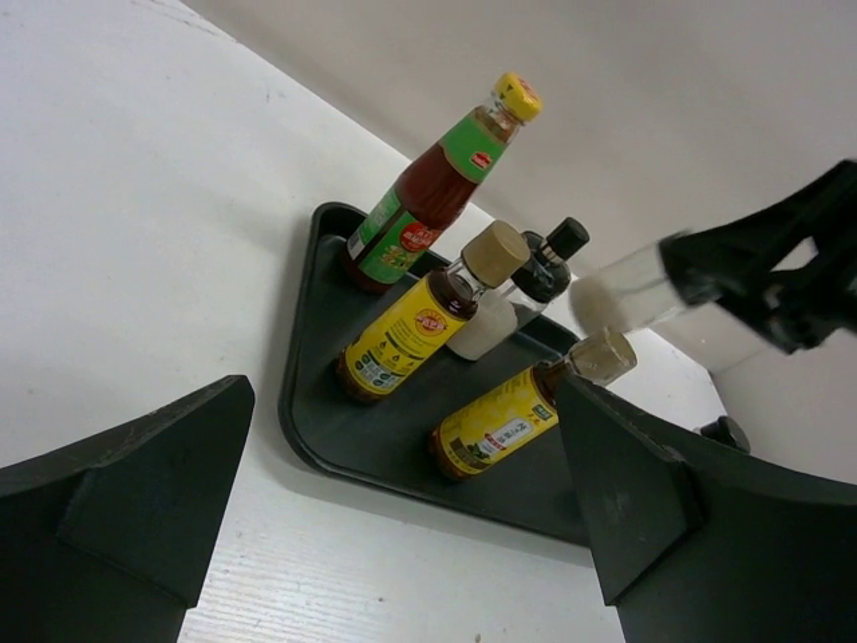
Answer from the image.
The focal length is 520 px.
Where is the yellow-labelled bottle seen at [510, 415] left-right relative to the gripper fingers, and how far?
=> right: 2.4 in
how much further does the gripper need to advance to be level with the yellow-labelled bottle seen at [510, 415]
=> about 3.2 in
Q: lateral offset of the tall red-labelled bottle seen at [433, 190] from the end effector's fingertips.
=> right: 0.6 in
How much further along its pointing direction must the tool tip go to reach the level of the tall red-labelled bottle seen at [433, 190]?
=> about 8.6 in
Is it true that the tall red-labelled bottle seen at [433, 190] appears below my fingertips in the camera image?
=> no
